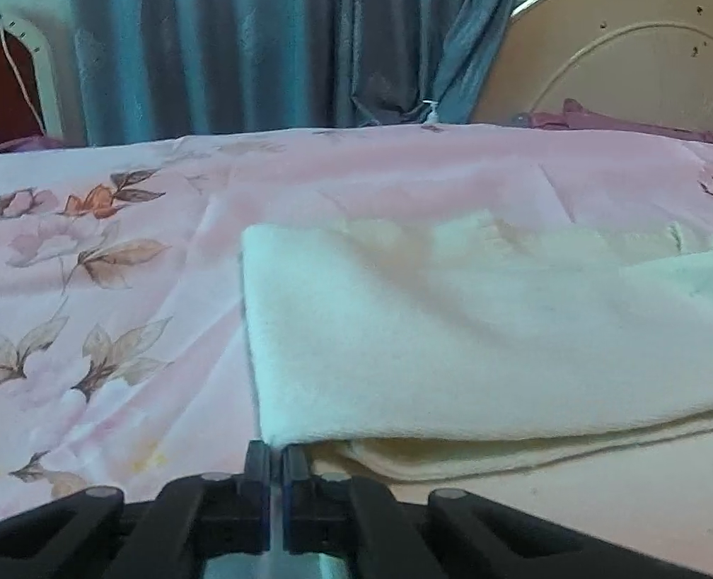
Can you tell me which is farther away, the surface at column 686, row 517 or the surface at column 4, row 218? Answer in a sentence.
The surface at column 4, row 218 lies farther out.
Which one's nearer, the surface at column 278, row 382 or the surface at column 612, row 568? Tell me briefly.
The surface at column 612, row 568, it seems.
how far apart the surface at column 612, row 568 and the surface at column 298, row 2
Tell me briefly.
About 145.3 cm, straight-line.
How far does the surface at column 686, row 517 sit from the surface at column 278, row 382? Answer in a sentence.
My estimate is 15.1 cm.
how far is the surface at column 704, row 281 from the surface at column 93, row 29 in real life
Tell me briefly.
~149.5 cm
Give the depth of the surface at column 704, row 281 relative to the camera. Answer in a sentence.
It's 24.7 cm away.
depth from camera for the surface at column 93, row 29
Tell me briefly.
Depth: 120.3 cm.
